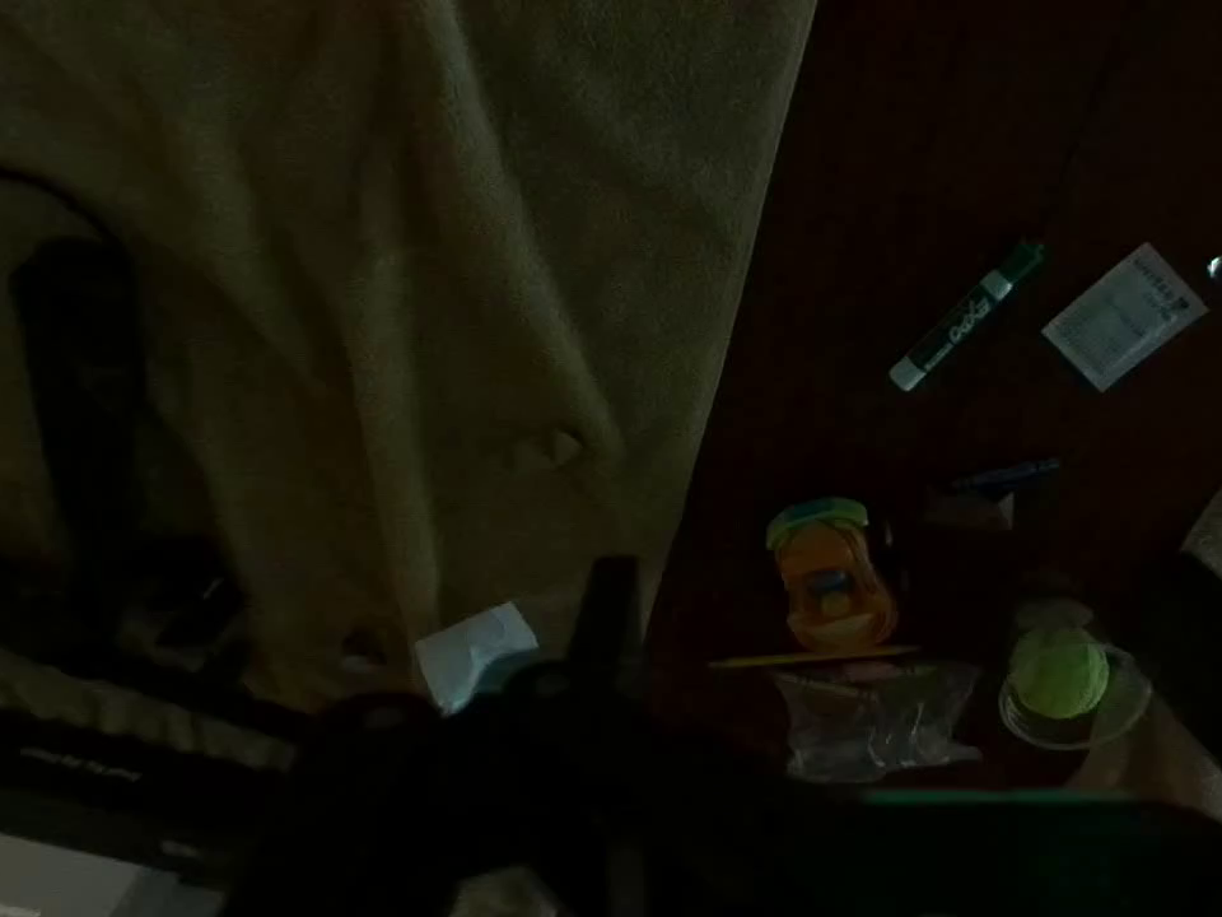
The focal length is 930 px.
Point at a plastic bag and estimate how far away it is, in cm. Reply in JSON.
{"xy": [873, 711], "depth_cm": 73.9}
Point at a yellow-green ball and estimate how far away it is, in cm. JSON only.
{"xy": [1060, 664], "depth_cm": 61.1}
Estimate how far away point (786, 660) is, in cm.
75.0
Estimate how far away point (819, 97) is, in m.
0.54
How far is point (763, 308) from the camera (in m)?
0.60
